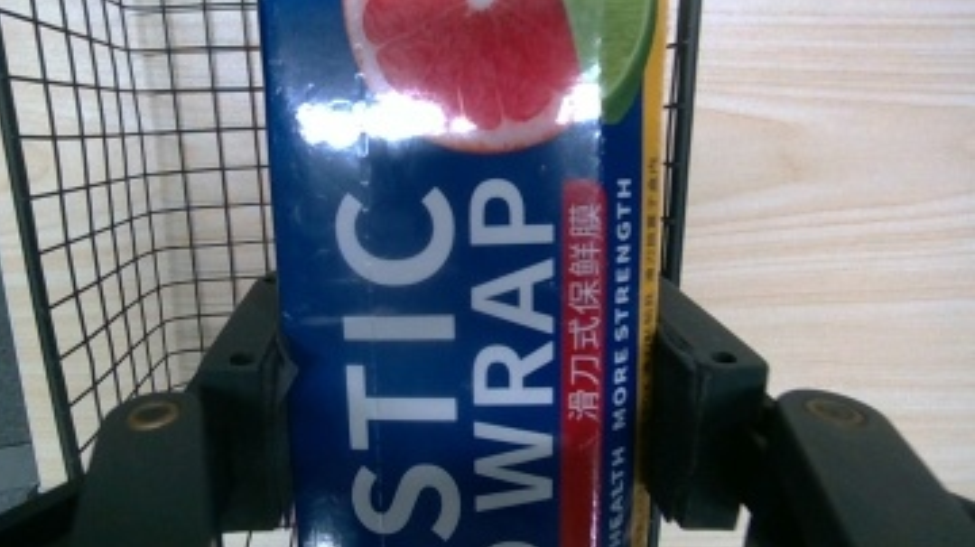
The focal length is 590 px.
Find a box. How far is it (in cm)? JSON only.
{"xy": [467, 60], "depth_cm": 6.8}
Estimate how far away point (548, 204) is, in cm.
6.9
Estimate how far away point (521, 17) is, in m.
0.067
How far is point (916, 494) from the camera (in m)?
0.055
